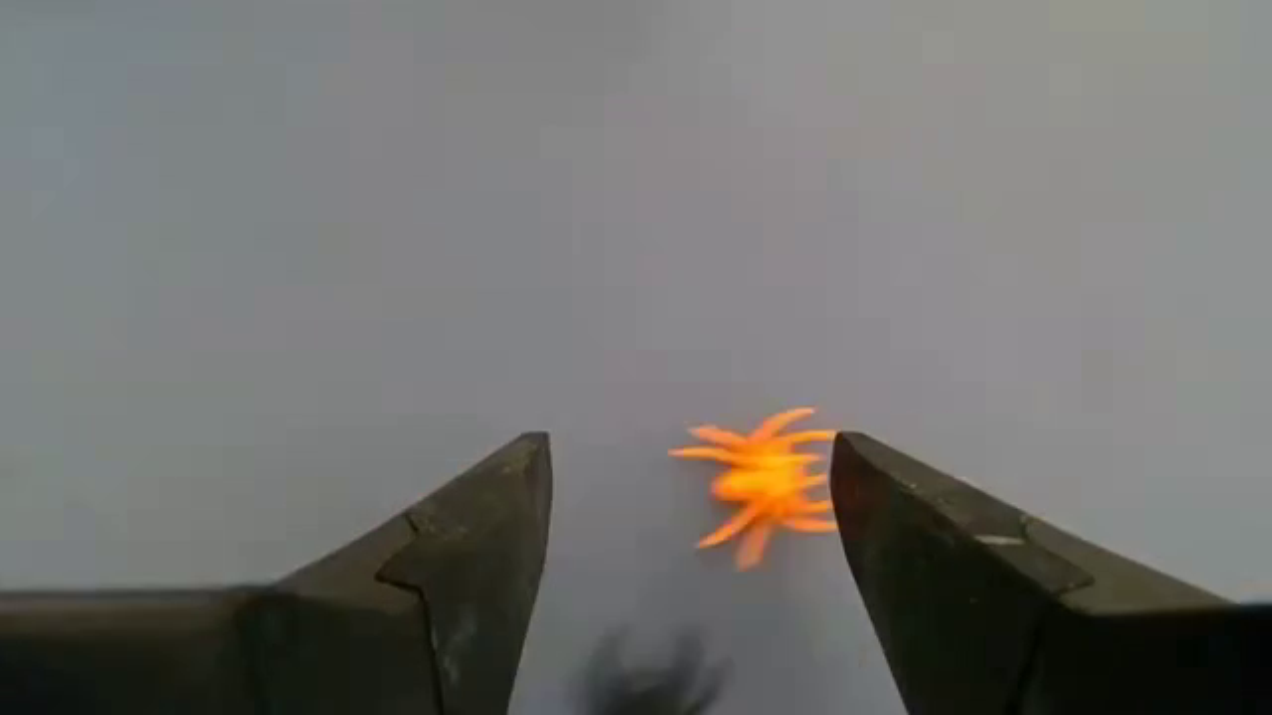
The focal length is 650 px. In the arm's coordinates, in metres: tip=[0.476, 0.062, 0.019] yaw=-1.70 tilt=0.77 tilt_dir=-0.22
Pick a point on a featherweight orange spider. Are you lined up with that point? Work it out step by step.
Featherweight orange spider: pixel (766, 479)
Going straight down, the gripper lands at: (676, 488)
Gap right in the picture ≈ 0.019 m
Gap up in the picture ≈ 0.002 m
Picture right, in the arm's axes = (cos(yaw), sin(yaw)) = (cos(-1.70), sin(-1.70)) = (-0.129, -0.992)
Picture up, in the arm's axes = (-sin(yaw), cos(yaw)) = (0.992, -0.129)
Move = gap right × picture right + gap up × picture up = 0.019 × (-0.129, -0.992) + 0.002 × (0.992, -0.129) = (0.000, -0.019) m
Target = tip + move = (0.476, 0.062) + (0.000, -0.019) = (0.476, 0.043) m
Distance to move = √(0.000² + (-0.019)²) = 0.019 m
Lined up (within 0.02 m)? 0.019 < 0.02, so yes
